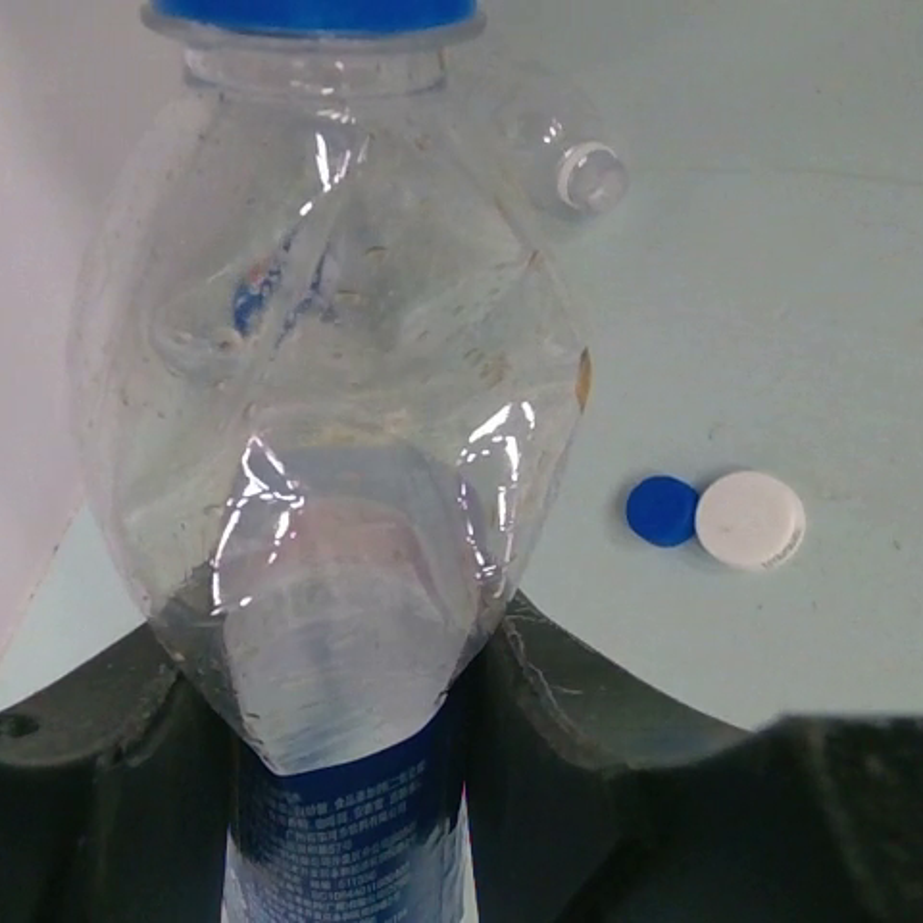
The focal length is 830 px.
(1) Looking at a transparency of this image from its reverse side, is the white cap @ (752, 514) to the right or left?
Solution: left
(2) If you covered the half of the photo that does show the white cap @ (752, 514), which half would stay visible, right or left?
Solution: left
